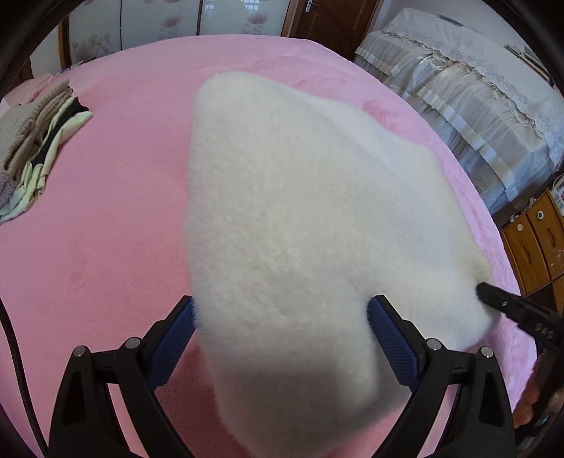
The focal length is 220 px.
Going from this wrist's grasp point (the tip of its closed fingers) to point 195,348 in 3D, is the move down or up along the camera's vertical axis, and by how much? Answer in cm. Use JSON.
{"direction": "down", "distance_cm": 4.0}

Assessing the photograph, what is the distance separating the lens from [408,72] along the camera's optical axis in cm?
78.7

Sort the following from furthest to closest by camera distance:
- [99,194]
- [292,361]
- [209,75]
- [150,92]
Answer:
[209,75] → [150,92] → [99,194] → [292,361]

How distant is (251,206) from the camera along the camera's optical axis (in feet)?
0.372

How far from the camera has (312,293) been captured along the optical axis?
10.2 centimetres

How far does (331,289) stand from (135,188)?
20.6 cm

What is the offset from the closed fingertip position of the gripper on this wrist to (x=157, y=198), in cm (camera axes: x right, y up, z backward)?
(-11.9, 7.4, -5.1)

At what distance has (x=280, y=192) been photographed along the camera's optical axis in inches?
4.69

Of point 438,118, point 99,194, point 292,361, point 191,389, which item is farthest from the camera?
point 438,118

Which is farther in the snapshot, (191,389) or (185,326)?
(191,389)

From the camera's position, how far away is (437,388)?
3.8 cm

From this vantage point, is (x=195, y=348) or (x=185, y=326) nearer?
(x=185, y=326)

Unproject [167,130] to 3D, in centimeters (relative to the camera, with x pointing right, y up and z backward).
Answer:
(-15.8, 15.1, -24.7)

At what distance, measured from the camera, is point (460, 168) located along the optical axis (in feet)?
1.219

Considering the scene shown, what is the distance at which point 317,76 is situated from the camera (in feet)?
1.491

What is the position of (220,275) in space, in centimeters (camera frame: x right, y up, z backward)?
(-3.0, -1.8, -10.3)

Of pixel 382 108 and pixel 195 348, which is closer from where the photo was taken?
pixel 195 348

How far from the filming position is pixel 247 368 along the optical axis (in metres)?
0.089

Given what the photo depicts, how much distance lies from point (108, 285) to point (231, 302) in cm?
12.4

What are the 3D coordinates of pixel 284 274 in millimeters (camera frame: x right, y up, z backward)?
(1, -17, -103)

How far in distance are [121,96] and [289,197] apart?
0.512 meters

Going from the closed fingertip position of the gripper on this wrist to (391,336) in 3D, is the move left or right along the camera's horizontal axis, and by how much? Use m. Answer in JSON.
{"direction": "right", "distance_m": 0.047}

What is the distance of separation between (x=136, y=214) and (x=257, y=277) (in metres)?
0.146

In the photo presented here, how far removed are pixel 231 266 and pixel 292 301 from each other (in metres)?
0.034

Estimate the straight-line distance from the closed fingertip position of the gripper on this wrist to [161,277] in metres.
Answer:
0.094

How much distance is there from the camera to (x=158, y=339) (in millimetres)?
67

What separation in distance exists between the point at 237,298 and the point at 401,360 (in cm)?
7.7
